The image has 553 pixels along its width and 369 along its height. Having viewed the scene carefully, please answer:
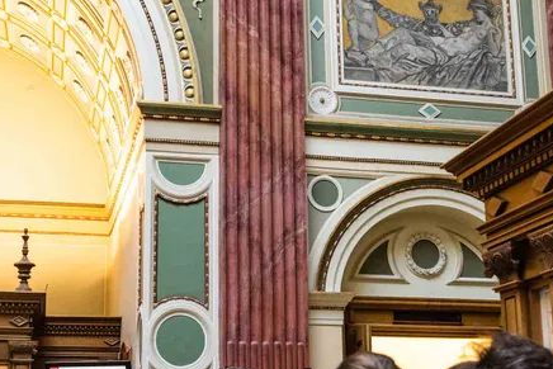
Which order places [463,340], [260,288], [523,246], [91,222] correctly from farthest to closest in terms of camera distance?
[91,222] > [463,340] > [260,288] > [523,246]

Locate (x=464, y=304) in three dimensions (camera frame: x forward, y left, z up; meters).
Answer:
(10.10, -2.17, -1.40)

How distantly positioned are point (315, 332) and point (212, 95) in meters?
2.79

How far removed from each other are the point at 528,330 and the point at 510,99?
634 cm

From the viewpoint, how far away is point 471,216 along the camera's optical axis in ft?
32.8

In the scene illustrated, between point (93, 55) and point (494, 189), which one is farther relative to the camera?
point (93, 55)

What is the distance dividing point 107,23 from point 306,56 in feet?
7.90

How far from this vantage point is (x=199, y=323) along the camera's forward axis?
347 inches

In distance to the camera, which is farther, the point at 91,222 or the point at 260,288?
the point at 91,222

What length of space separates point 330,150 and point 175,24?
217cm

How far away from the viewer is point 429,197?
9936mm

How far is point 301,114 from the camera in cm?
964

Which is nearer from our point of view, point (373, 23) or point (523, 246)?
point (523, 246)

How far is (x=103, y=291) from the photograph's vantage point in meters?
14.0

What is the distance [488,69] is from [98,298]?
7085 mm

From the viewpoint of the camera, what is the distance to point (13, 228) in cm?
1395

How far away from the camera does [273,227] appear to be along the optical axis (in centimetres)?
927

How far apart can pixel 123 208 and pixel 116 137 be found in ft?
3.68

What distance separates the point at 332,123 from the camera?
386 inches

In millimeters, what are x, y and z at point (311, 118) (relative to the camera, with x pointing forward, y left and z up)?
(9775, -377, 711)

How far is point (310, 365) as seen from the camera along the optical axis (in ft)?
29.5

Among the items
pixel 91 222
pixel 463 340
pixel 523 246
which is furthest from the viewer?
pixel 91 222

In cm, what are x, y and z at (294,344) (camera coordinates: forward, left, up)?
(894, -19, -165)
